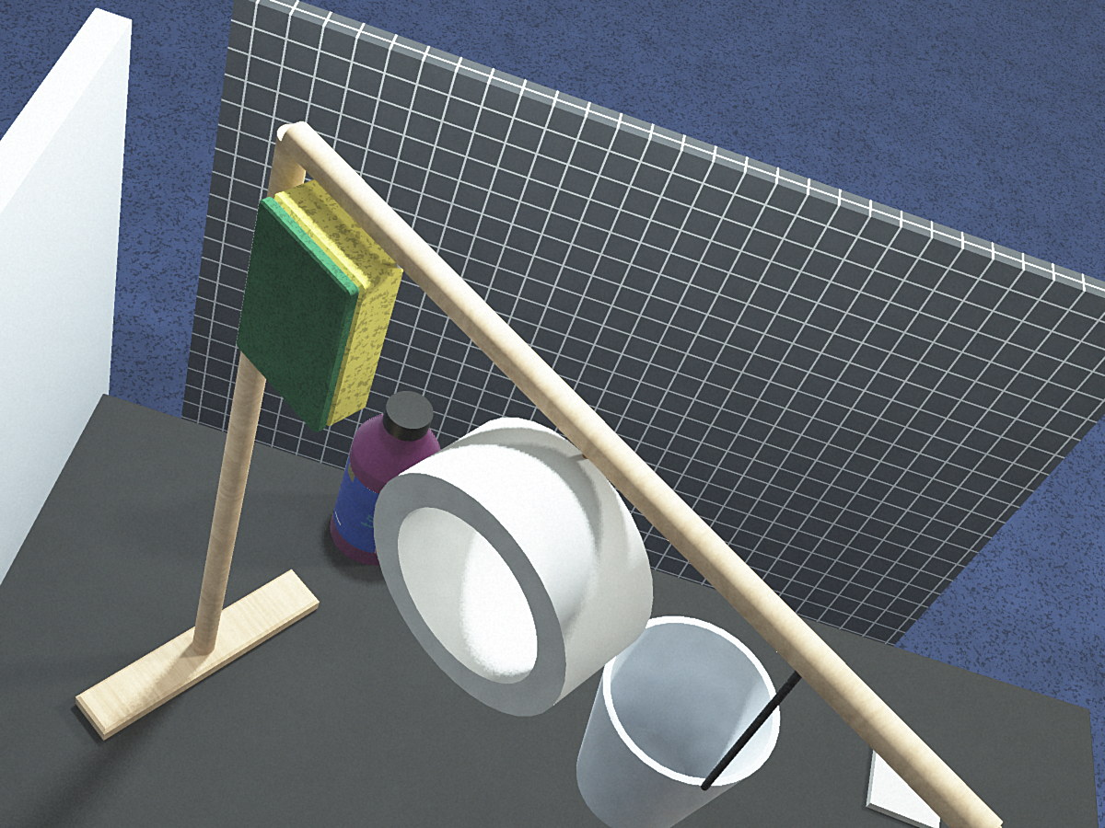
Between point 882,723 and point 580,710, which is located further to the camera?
point 580,710

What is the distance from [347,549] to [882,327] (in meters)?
0.500

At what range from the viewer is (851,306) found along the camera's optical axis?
1.191m

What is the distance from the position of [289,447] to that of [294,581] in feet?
1.763

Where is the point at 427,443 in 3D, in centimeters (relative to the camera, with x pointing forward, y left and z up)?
(91.4, 7.9, -1.9)

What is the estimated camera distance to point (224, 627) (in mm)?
909

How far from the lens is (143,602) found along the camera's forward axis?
91.8 centimetres

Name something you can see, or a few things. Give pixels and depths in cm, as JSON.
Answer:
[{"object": "cup", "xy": [674, 722], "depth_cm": 65.6}, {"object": "sponge", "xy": [316, 304], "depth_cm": 57.3}]

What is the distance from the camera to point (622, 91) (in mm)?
2802

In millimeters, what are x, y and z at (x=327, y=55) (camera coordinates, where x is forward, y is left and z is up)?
(1100, 172, 274)

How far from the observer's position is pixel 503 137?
112.7cm

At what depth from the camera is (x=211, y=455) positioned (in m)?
1.001

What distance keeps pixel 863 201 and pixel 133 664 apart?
2.113ft

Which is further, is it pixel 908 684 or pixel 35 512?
pixel 908 684

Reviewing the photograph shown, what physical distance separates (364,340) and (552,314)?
678 mm

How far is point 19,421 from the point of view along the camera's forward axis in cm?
82.2

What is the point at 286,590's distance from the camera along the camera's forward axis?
93.8cm

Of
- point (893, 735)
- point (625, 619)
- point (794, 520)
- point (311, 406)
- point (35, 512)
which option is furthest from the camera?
point (794, 520)
